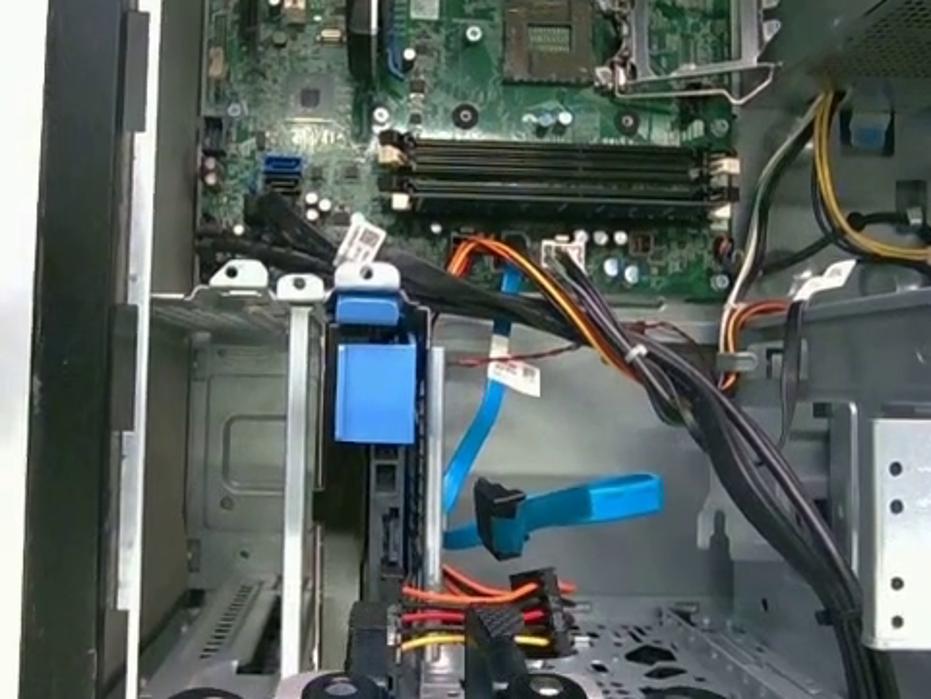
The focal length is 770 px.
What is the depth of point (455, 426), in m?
0.36
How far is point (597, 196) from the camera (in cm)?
34.1
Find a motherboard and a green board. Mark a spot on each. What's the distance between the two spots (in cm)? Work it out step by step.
Motherboard: pixel (420, 31), depth ≈ 35.3 cm
Green board: pixel (283, 95), depth ≈ 35.0 cm
Offset in the image plane ≈ 7.0 cm
Depth offset = 35.3 - 35.0 = 0.3 cm
Distance = √(offset in the image plane² + depth offset²) = √(7.0² + 0.3²) = 7.0 cm
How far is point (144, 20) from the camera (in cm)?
19.6
